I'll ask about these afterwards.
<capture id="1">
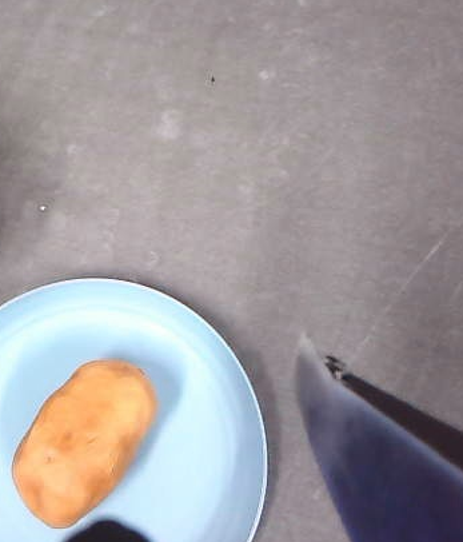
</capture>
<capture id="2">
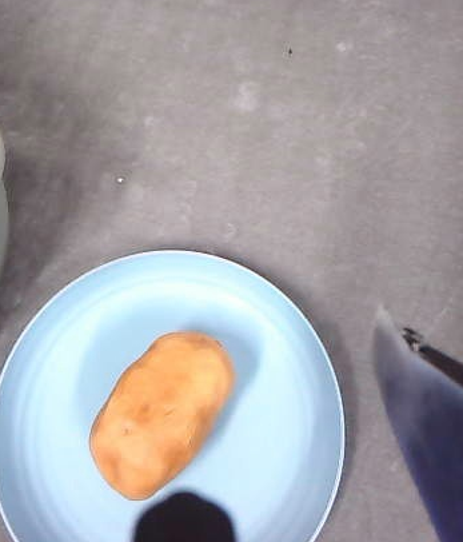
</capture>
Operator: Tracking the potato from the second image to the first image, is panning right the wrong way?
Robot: Yes
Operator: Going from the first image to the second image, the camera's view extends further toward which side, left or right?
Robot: Left
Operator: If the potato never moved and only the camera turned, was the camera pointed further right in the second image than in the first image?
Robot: No
